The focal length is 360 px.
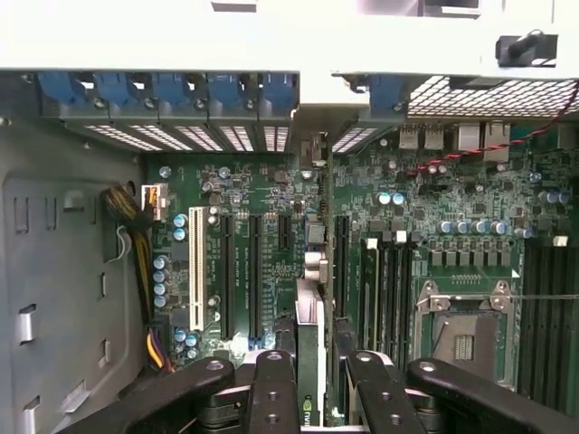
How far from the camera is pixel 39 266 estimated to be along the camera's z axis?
0.145m

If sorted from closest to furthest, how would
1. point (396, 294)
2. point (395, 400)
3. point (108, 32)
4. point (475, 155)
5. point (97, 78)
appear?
point (395, 400) < point (108, 32) < point (97, 78) < point (475, 155) < point (396, 294)

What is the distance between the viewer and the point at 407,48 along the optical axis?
0.106 meters

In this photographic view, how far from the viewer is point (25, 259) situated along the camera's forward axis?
0.137 m

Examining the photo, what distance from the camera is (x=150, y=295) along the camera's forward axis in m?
0.251

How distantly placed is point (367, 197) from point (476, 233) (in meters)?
0.086

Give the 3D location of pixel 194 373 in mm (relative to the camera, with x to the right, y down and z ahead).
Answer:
(-25, 41, 95)

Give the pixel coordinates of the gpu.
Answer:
(309,340)

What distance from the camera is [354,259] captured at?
0.261 m

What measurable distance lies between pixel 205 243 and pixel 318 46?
0.582 feet

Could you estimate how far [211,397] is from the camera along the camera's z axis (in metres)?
0.093

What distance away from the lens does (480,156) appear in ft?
0.764

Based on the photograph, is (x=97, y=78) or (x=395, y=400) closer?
(x=395, y=400)

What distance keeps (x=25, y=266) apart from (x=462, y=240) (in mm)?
263

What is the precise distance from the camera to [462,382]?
91mm

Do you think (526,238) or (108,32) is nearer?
(108,32)

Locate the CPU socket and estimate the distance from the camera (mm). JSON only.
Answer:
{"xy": [463, 330], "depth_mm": 265}

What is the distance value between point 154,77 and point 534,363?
318mm

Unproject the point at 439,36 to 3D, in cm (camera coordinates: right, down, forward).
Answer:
(4.5, -5.6, 10.6)
